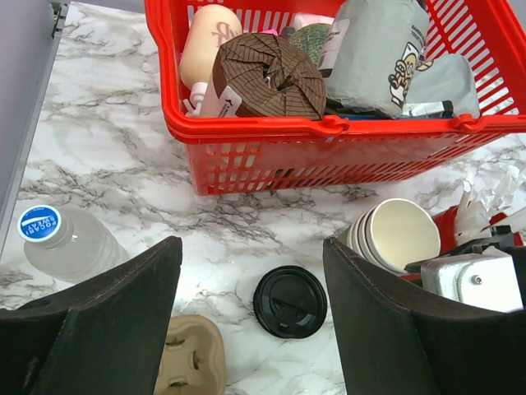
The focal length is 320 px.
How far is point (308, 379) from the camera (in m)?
0.43
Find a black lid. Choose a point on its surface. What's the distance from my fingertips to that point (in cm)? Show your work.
Where the fingertips would meet: at (251, 242), depth ≈ 14.9 cm
Black lid: at (289, 295), depth ≈ 42.5 cm
Forward = object depth − fingertip depth = 42.5 − 14.9 = 27.6 cm
Right of the fingertips ≈ 3.9 cm
Down from the fingertips ≈ 10.6 cm
Distance = √(forward² + right² + down²) = √(27.6² + 3.9² + 10.6²) = 29.8 cm
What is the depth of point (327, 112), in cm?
38.8
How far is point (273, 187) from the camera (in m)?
0.49
